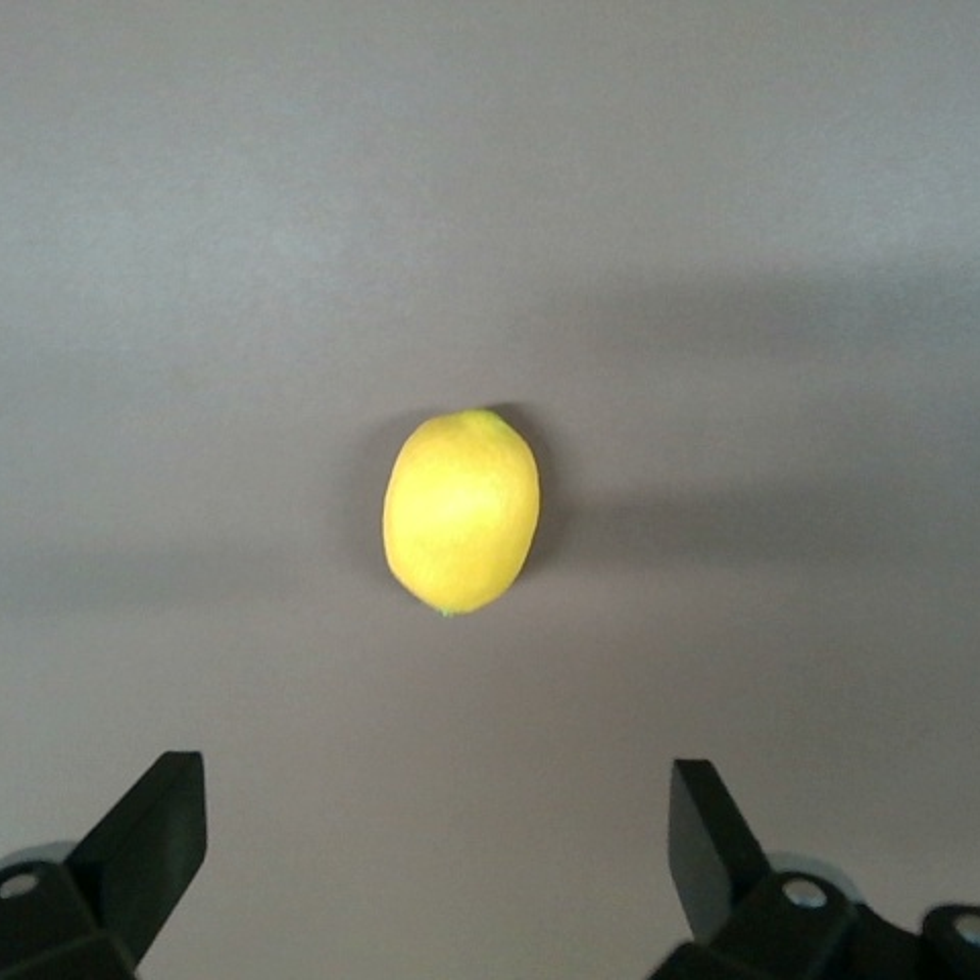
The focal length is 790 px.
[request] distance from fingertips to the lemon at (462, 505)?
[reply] It measures 0.146 meters.
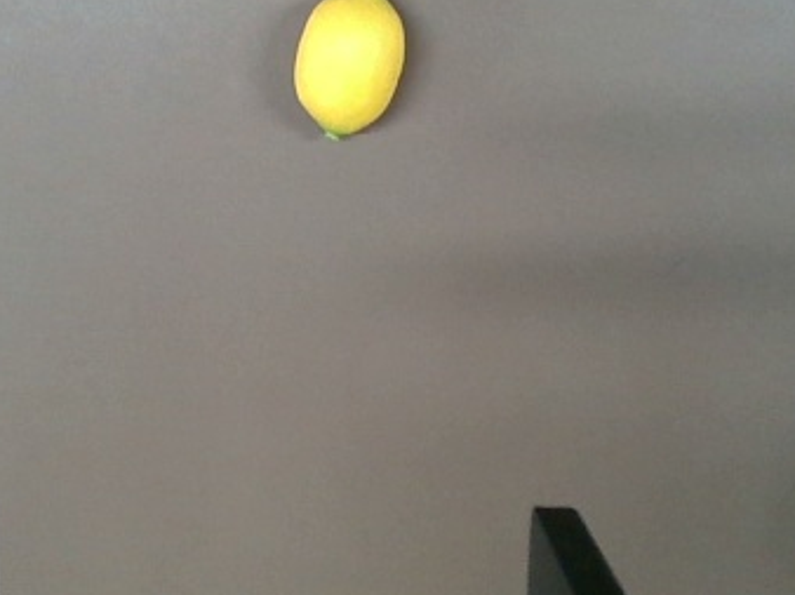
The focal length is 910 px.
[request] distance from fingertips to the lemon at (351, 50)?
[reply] It measures 0.386 meters.
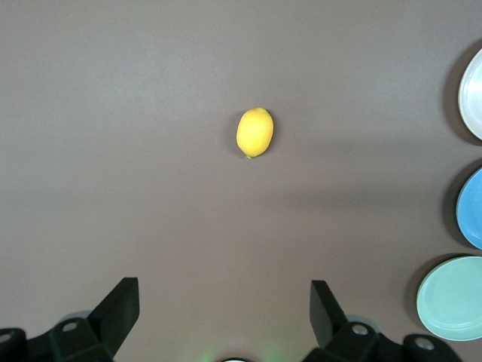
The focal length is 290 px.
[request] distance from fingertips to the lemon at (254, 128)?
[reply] It measures 0.368 meters.
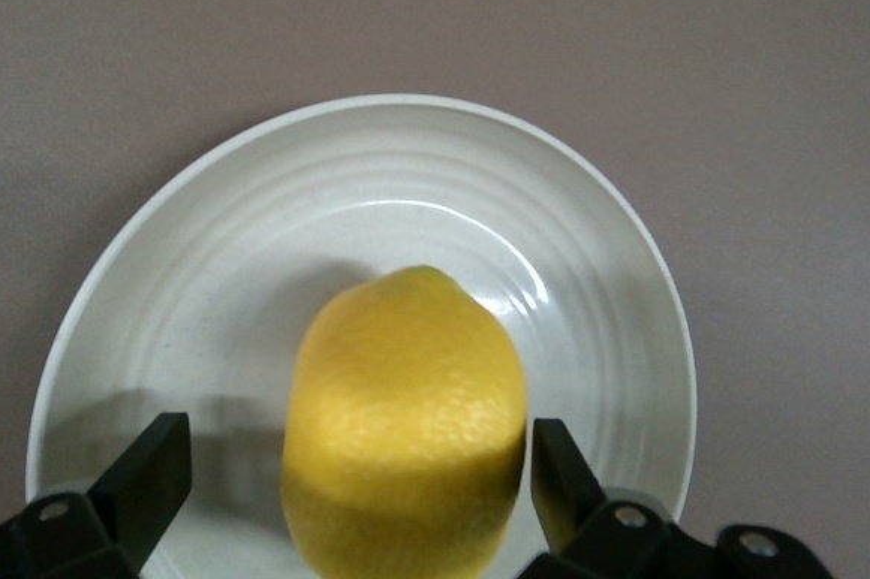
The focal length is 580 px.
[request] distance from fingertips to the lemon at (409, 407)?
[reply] It measures 0.049 meters.
